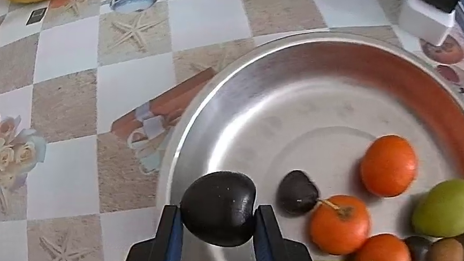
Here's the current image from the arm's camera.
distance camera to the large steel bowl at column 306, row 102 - 23 centimetres
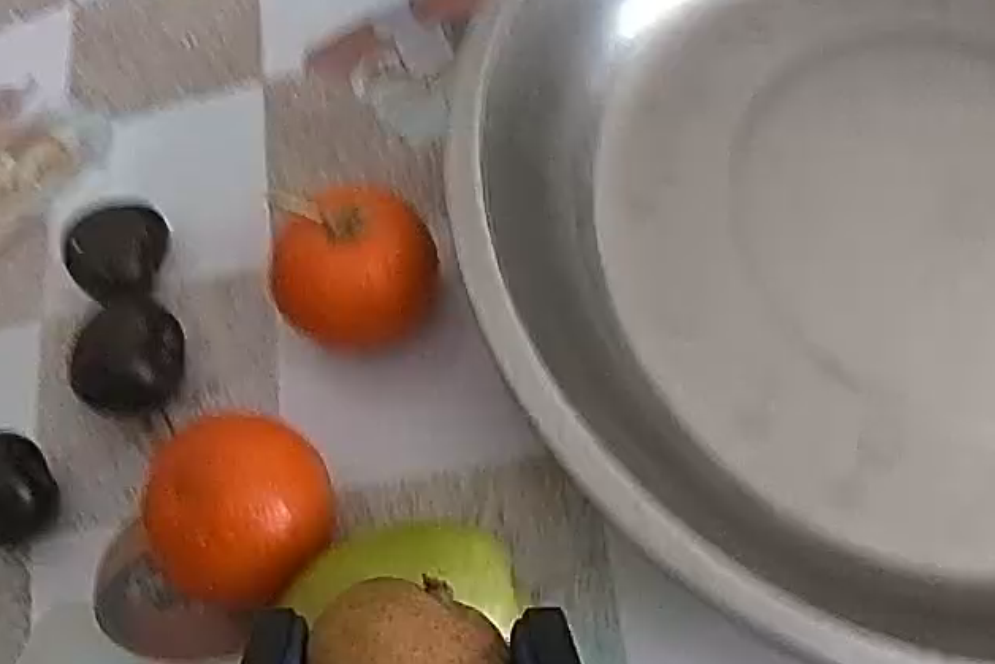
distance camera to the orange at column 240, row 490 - 18 centimetres
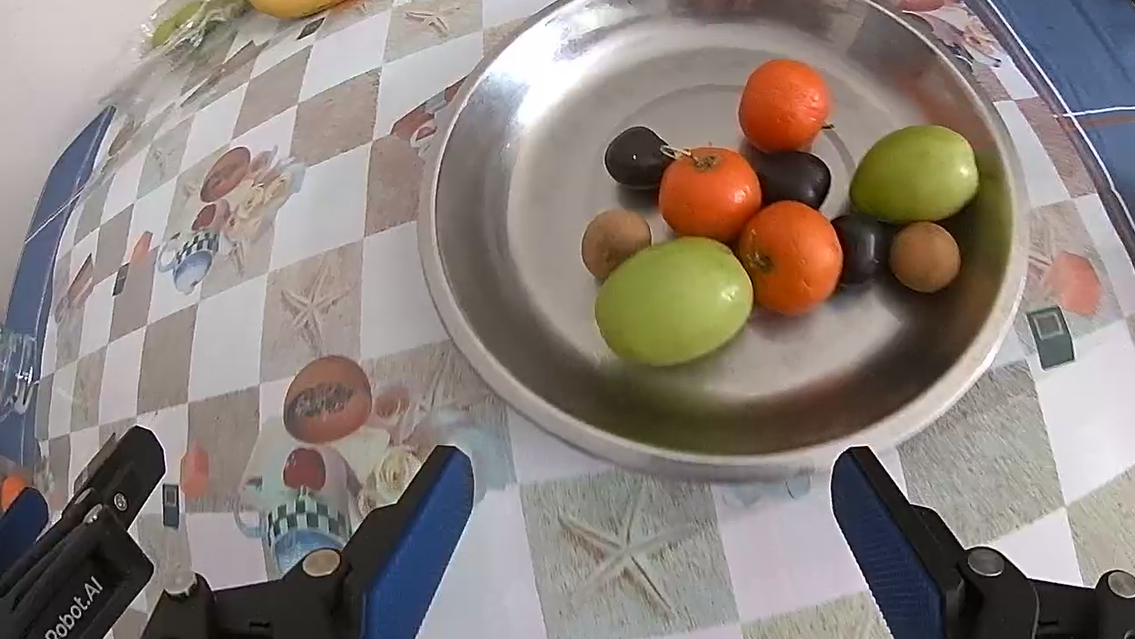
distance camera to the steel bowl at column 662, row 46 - 24 centimetres
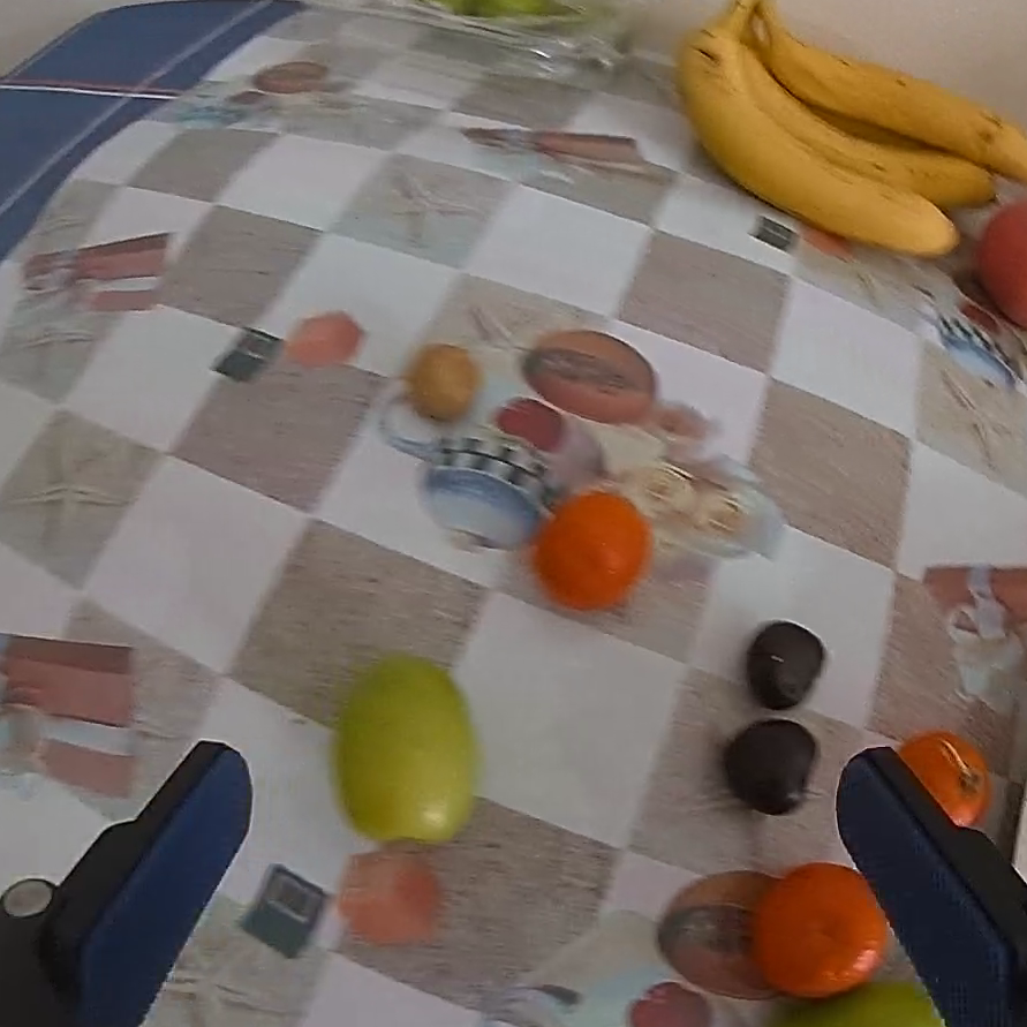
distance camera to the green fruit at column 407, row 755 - 17 centimetres
